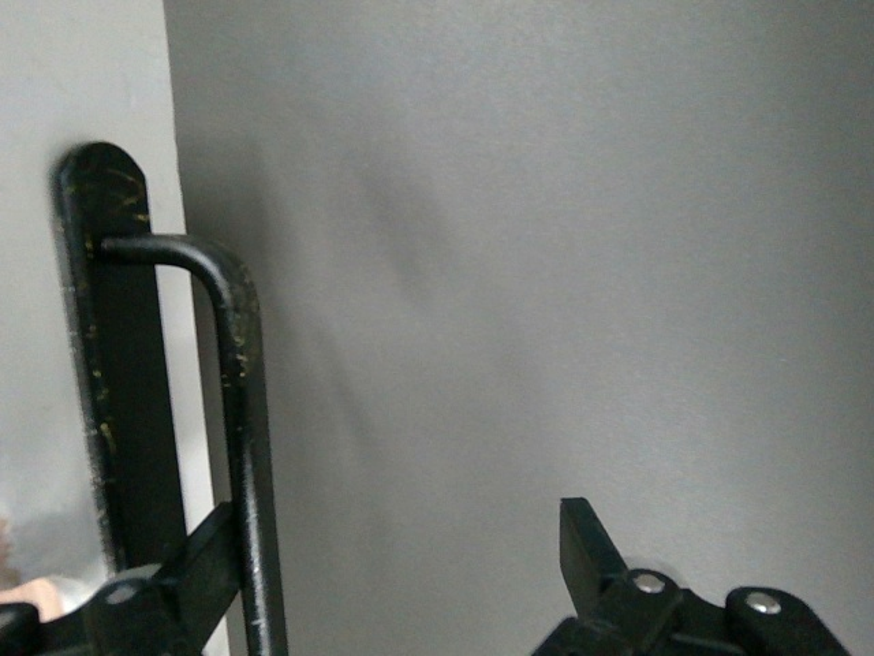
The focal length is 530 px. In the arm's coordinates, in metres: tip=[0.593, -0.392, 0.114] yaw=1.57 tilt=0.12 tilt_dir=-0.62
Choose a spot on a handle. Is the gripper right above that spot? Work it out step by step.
Handle: at (242, 438)
Spot straight below the gripper: (438, 406)
Offset right in the picture: about -0.034 m
Offset up in the picture: about 0.045 m (measured parallel to the ground, though from here the point appears below the landing spot)
Picture right, in the arm's axes = (cos(yaw), sin(yaw)) = (cos(1.57), sin(1.57)) = (0.001, 1.000)
Picture up, in the arm's axes = (-sin(yaw), cos(yaw)) = (-1.000, 0.001)
Move = offset right * picture right + offset up * picture up = -0.034 * (0.001, 1.000) + 0.045 * (-1.000, 0.001) = (-0.045, -0.034) m
New position = tip + move = (0.593, -0.392) + (-0.045, -0.034) = (0.548, -0.426) m
Distance to move = sqrt((-0.045)^2 + (-0.034)^2) = 0.056 m
Lined up (within 0.02 m)? 0.056 >= 0.02, so no
